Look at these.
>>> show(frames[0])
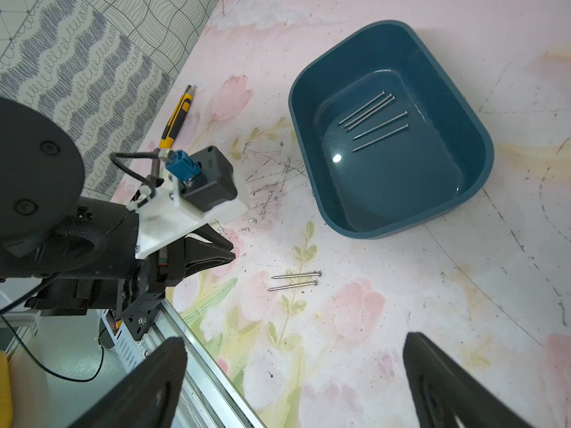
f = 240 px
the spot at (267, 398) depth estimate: 30.4 cm.
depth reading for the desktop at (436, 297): 24.6 cm.
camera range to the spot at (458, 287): 23.9 cm.
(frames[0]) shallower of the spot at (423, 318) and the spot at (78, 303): The spot at (423, 318).
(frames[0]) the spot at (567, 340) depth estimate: 19.5 cm.
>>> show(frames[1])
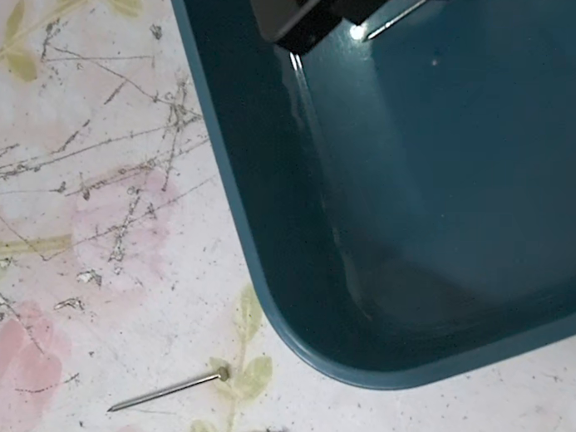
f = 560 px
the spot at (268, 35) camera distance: 16.8 cm.
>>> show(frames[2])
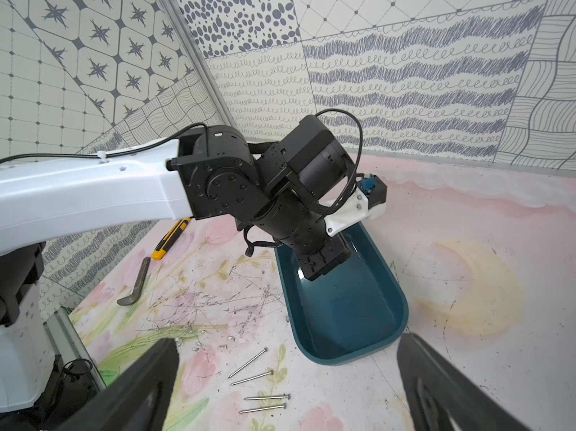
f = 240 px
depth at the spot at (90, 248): 65.9 cm.
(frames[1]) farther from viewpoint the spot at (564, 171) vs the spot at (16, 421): The spot at (16, 421).
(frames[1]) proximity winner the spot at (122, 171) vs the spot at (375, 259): The spot at (375, 259).
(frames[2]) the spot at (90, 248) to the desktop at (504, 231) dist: 94.5 cm.
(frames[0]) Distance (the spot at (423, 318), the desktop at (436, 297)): 2.4 cm.
